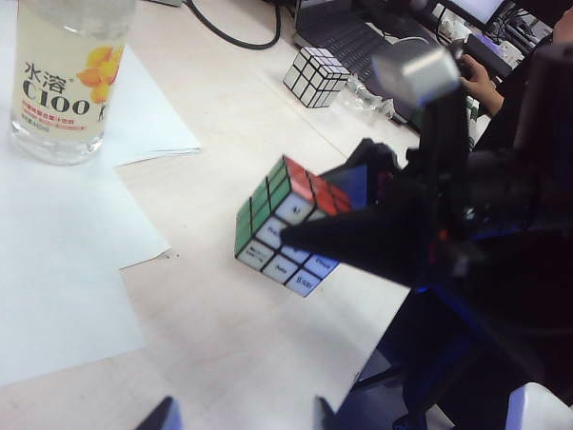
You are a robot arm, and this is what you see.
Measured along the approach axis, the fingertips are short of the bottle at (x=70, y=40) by 0.216 meters.
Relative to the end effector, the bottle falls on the left.
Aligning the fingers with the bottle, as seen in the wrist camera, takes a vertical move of 0.053 meters up.
